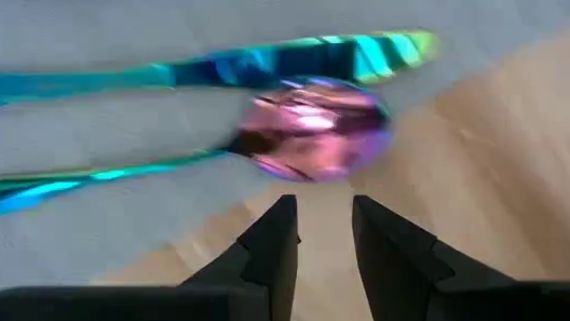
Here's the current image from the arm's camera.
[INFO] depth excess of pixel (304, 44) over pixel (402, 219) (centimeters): 6
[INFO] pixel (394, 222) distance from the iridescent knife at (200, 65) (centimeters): 11
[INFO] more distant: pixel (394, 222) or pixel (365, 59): pixel (365, 59)
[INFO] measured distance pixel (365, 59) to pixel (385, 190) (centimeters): 6
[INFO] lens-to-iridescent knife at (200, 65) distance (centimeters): 15
